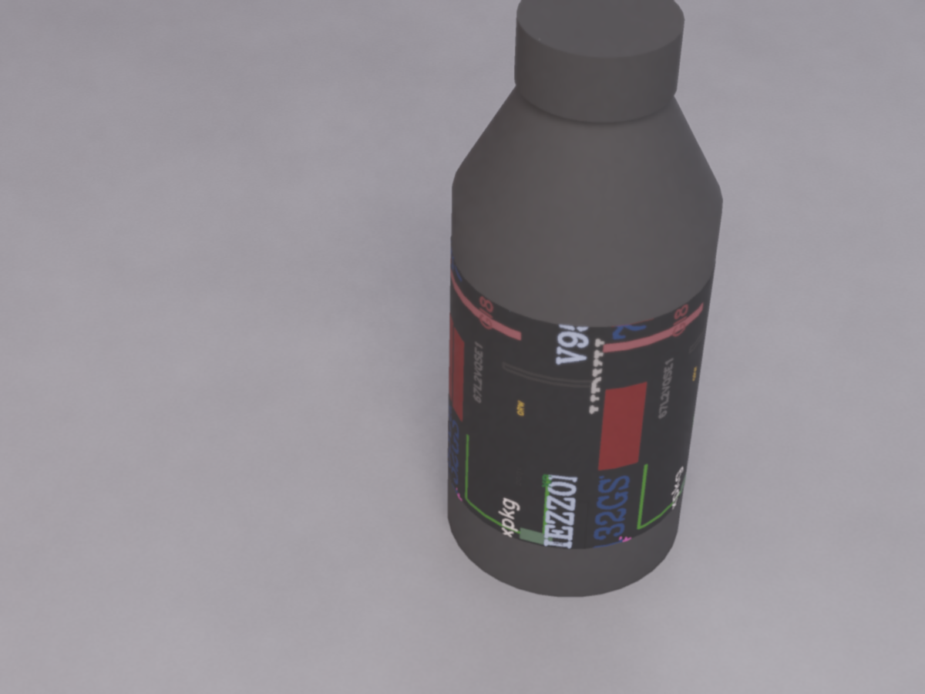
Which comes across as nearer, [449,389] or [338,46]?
[449,389]

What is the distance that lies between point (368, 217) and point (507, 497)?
14.3 centimetres

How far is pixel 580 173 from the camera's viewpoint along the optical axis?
30.0cm

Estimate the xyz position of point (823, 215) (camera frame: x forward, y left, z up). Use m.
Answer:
(0.470, -0.101, 0.037)

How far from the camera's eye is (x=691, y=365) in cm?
33.3

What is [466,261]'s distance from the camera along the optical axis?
319 millimetres

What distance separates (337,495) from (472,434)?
2.03 inches

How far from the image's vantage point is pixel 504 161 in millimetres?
308

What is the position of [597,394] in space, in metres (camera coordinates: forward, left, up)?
(0.322, -0.026, -0.009)

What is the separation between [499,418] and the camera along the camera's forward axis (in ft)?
1.093

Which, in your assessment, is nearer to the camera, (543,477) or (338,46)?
(543,477)

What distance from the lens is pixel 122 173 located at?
1.576ft

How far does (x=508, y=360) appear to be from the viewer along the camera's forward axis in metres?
0.322

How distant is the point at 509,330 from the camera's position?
0.317 meters

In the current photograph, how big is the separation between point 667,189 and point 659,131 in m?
0.011

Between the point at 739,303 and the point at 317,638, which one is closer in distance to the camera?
the point at 317,638

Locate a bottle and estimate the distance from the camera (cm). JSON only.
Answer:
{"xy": [579, 304], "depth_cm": 30.8}

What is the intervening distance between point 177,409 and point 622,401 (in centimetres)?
12.7
